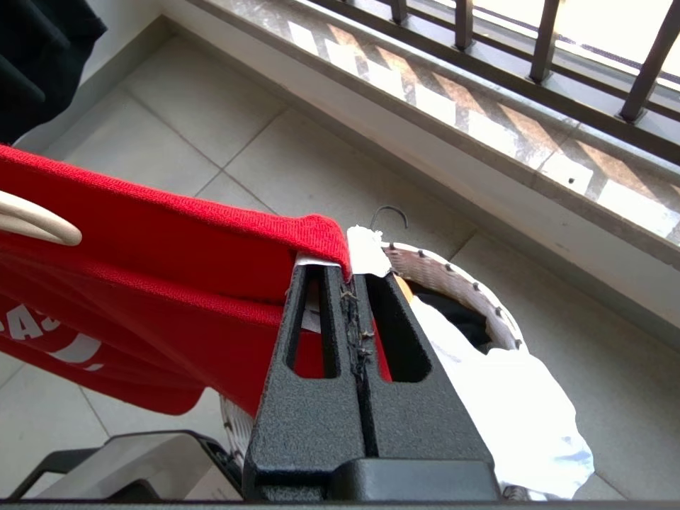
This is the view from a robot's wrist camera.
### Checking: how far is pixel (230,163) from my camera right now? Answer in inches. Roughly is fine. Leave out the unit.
47

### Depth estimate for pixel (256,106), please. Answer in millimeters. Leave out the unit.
1262

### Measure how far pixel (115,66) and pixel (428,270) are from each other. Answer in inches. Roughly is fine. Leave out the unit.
54

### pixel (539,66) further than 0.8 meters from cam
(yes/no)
No.

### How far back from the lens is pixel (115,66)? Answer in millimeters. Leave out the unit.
1449

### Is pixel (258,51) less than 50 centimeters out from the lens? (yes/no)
No.

